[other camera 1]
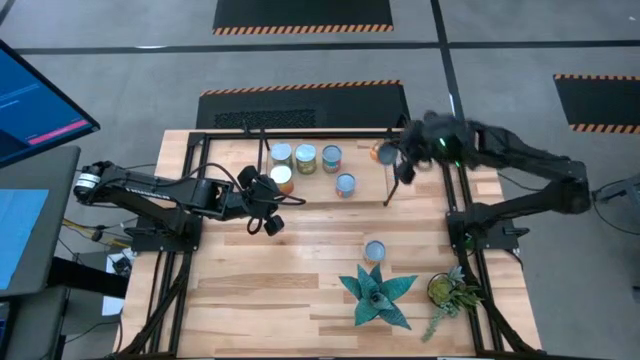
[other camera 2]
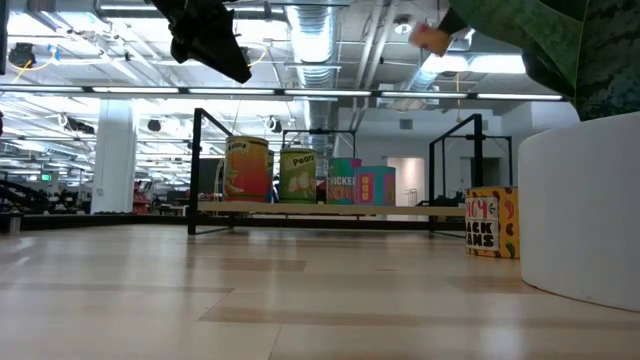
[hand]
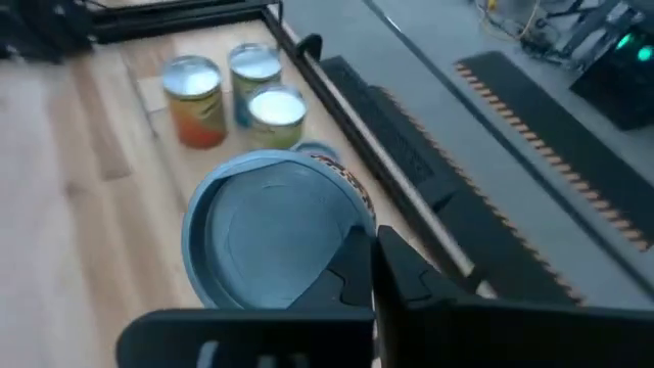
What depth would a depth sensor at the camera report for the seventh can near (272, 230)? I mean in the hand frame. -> ~0.4 feet.
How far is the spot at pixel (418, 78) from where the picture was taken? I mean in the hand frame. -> ~7.3 feet.
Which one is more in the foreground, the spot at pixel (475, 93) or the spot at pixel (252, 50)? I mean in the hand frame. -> The spot at pixel (252, 50).
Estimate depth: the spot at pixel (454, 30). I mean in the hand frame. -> ~8.7 feet.
